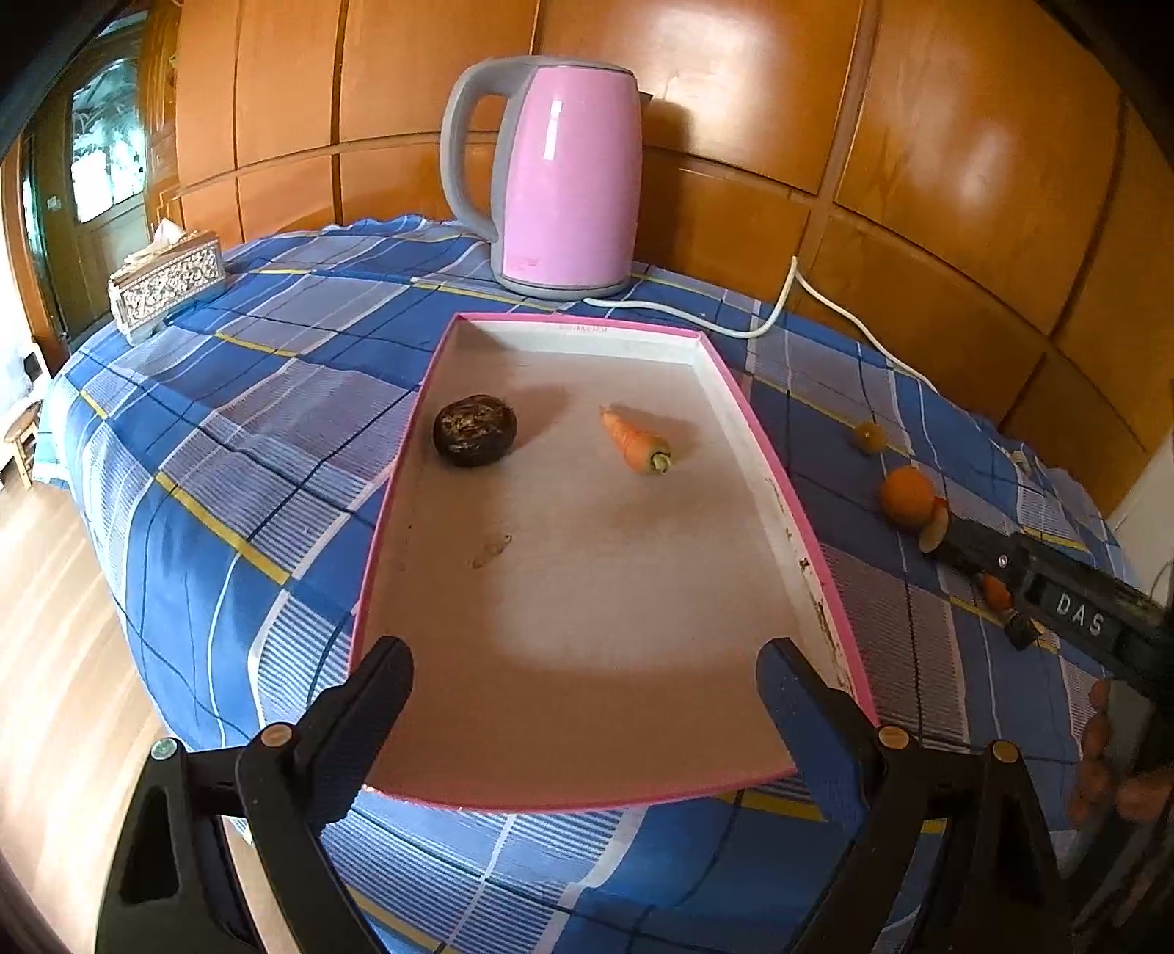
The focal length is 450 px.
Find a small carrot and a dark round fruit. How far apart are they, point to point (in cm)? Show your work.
Small carrot: at (635, 441), depth ≈ 23.2 cm
Dark round fruit: at (474, 430), depth ≈ 21.5 cm
Difference across the image ≈ 8.1 cm
Depth difference = 23.2 - 21.5 = 1.7 cm
Total distance = √(difference across the image² + depth difference²) = √(8.1² + 1.7²) = 8.3 cm
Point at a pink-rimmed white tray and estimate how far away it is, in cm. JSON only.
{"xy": [588, 335], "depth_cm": 30.7}
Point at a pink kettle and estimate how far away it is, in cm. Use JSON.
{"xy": [566, 177], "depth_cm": 30.5}
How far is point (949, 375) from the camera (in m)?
0.431
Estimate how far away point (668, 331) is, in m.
0.308
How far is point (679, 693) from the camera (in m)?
0.161
